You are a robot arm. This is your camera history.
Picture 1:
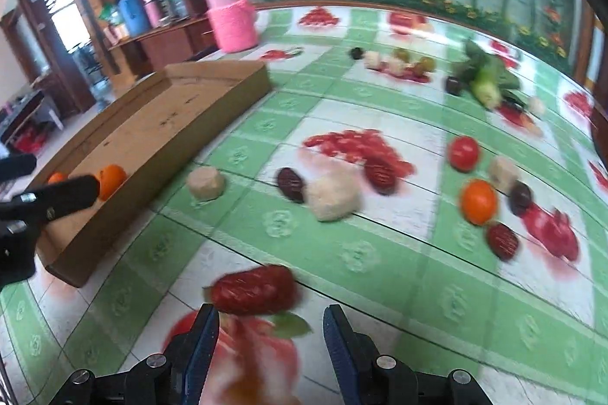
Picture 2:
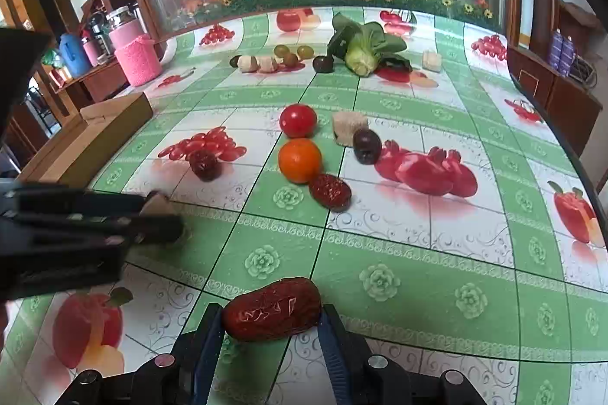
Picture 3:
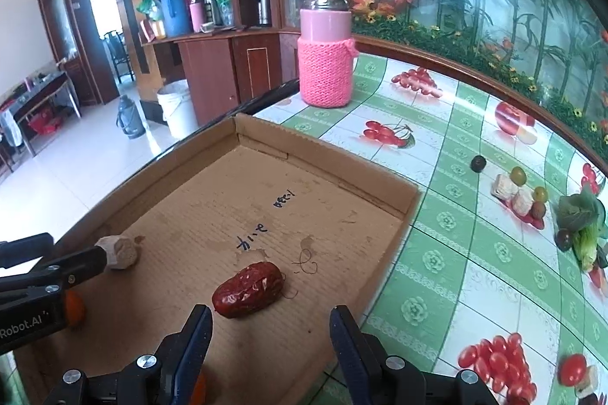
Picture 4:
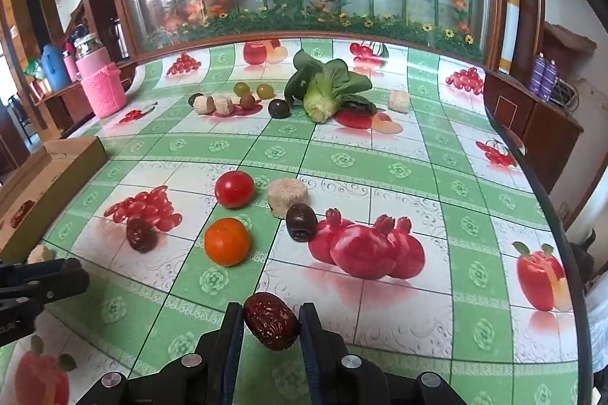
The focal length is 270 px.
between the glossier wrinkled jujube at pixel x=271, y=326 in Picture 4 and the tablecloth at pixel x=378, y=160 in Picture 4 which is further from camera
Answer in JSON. {"estimate": "tablecloth"}
